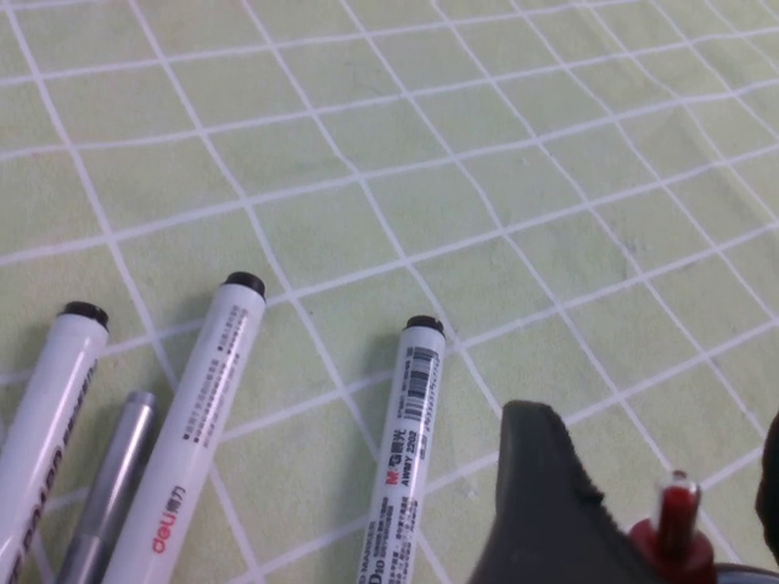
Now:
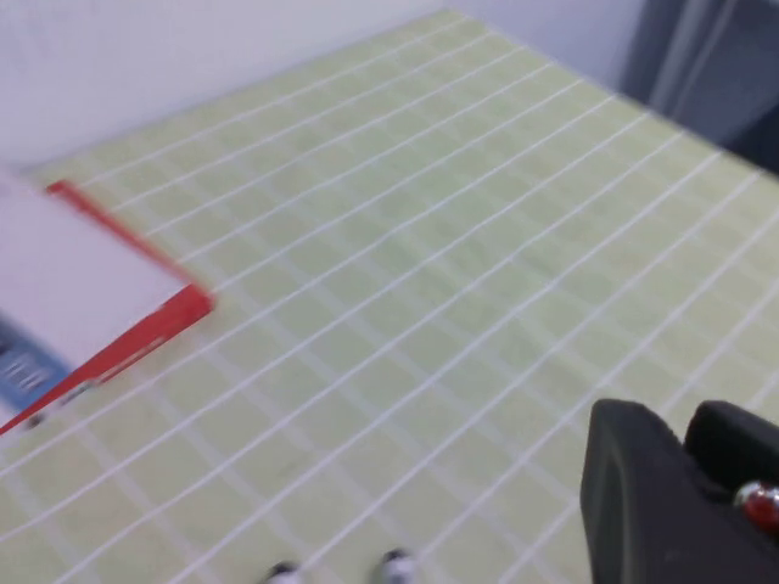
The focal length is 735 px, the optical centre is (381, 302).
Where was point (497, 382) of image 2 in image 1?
[636, 172]
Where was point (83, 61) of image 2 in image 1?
out of view
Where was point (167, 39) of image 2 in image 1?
out of view
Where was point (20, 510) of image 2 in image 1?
out of view
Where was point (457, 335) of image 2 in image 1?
[592, 99]
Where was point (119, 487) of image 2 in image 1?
[46, 97]
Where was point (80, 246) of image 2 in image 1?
out of view
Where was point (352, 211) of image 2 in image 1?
out of view
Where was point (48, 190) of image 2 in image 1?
out of view
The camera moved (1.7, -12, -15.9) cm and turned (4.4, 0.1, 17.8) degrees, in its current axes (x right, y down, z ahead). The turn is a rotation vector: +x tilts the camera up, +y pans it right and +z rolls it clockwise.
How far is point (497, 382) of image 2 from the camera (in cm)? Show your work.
Same point in image 1: (636, 172)
Lens distortion: small
Corrected for the turn = (636, 172) rotated by (-4.4, -0.1, -17.8) degrees = (588, 159)
Shift in y = 159 - 382 = -223 px
Pixels from centre = 159 - 302 = -143 px
Depth = (focal length * move down - pixels from centre * move ahead) / shift = (735 * (-12) - (-143) * (-15.9)) / (-223) = (-8820 - 2273.7) / (-223) = -11093.7 / (-223) = 49.7 cm
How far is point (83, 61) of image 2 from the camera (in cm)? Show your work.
Same point in image 1: out of view, so can't triangulate
Estimated depth ≈ 58.7 cm
